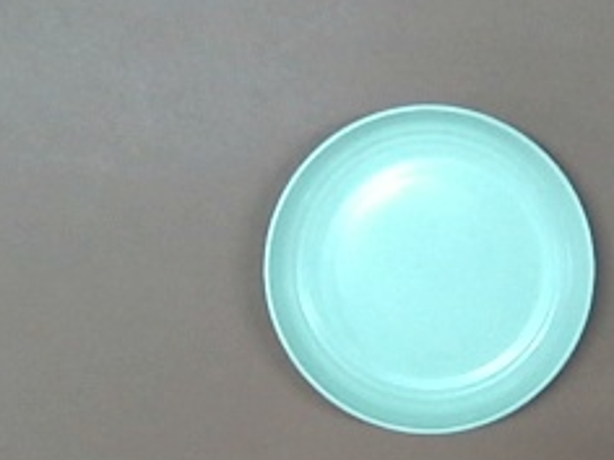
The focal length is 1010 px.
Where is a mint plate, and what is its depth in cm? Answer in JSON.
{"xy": [425, 271], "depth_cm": 63.0}
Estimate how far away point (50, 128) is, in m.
0.631
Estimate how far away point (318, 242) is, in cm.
62.7
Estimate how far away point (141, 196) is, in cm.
63.5
